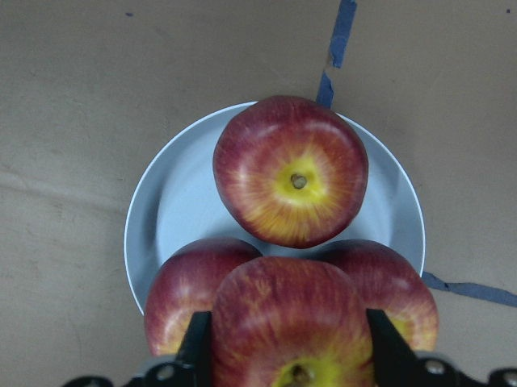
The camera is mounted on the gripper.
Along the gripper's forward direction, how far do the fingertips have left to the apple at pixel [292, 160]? about 1.5 centimetres
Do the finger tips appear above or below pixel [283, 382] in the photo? above
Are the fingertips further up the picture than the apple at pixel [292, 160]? no
